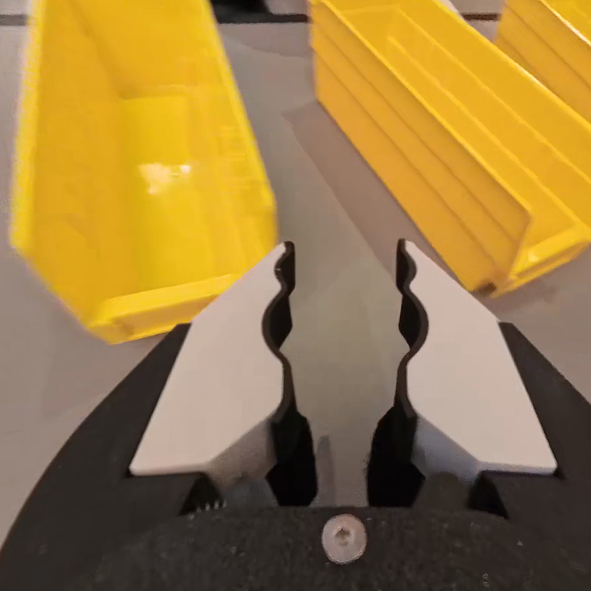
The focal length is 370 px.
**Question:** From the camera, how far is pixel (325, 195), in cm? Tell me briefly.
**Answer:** The distance between the lens and pixel (325, 195) is 32.0 centimetres.

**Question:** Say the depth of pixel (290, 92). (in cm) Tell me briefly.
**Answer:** The camera is separated from pixel (290, 92) by 39.0 centimetres.

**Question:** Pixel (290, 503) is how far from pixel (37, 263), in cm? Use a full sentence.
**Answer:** The vector from pixel (37, 263) to pixel (290, 503) has a length of 16.9 centimetres.

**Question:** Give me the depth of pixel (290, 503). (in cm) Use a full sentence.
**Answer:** As far as I can tell, pixel (290, 503) is 20.7 centimetres from the camera.

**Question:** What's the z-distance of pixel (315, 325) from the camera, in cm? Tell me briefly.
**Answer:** The camera depth at pixel (315, 325) is 25.9 centimetres.

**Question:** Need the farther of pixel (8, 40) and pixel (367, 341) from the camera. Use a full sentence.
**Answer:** Of the two, pixel (8, 40) and pixel (367, 341), the farther is pixel (8, 40).

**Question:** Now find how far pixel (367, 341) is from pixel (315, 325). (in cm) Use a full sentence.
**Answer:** The direct distance between pixel (315, 325) and pixel (367, 341) works out to 3.9 centimetres.

